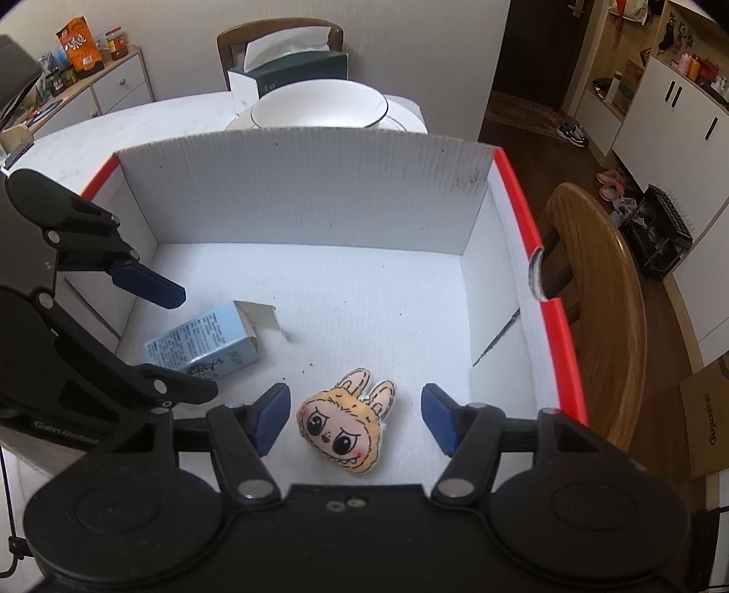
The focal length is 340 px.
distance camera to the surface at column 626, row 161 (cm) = 149.5
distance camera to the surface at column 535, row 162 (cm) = 170.5
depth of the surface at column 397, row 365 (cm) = 22.5
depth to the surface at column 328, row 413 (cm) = 17.8
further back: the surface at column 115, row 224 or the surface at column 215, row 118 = surface at column 215, row 118
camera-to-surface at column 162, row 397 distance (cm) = 12.7
